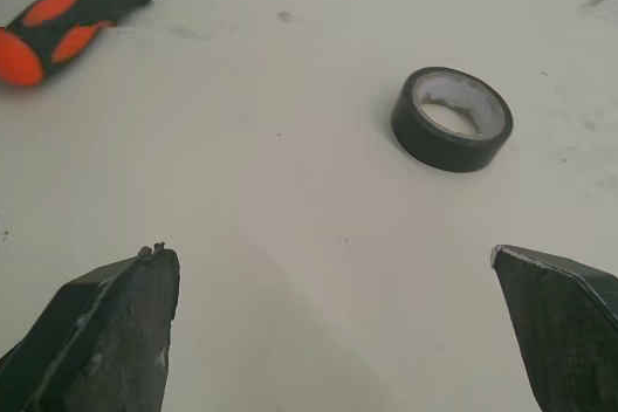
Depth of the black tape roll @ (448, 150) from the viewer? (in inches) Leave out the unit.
7.6

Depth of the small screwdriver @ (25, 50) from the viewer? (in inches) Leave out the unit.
6.6

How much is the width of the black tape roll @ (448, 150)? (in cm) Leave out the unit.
4.8

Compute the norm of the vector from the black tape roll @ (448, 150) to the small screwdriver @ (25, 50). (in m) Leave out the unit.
0.169

